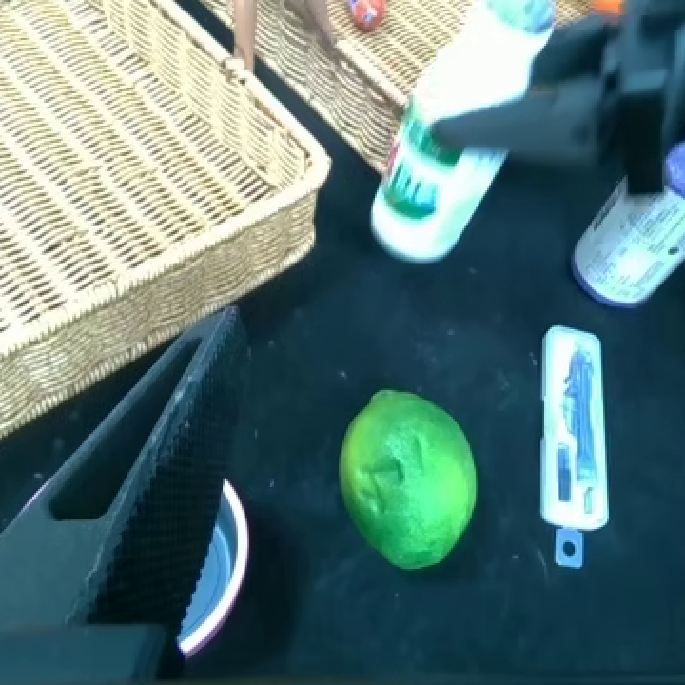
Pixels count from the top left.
<question>Teleop here, how wide is the green fruit so I can set the jaws? Tell me briefly.</question>
<answer>Approximately 6.4 centimetres.</answer>
<question>I'd like to know the distance between the bottle at pixel (427, 206) and the green fruit at pixel (408, 476). Tell me briefly.</question>
<answer>Just about 13.1 centimetres.</answer>
